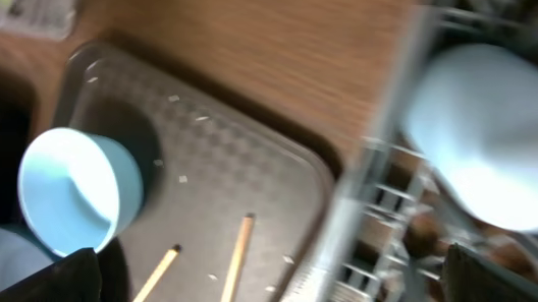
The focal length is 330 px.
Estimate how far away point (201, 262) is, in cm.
31.2
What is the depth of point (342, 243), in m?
0.169
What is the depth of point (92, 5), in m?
0.330
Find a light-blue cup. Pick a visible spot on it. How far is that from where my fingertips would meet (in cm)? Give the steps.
Where the fingertips would meet: at (273, 275), depth ≈ 9.5 cm
Light-blue cup: at (81, 186), depth ≈ 35.4 cm
Ahead = object depth - fingertip depth = 35.4 - 9.5 = 25.9 cm
Right of the fingertips ≈ -20.7 cm
Down from the fingertips ≈ 0.0 cm
Distance = √(ahead² + right² + down²) = √(25.9² + (-20.7)² + 0.0²) = 33.2 cm
